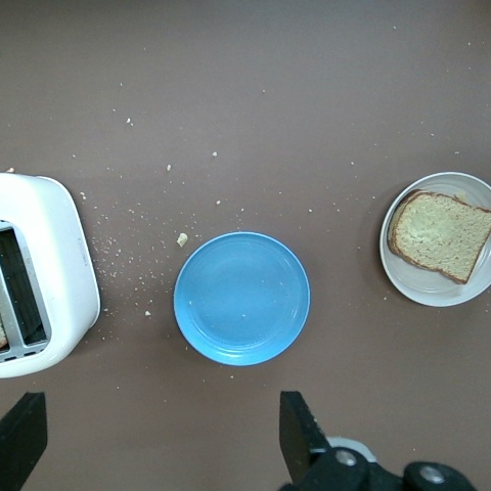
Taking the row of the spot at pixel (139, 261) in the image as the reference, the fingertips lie below it.
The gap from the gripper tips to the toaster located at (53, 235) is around 312 millimeters.
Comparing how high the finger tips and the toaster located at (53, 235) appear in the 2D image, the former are lower.
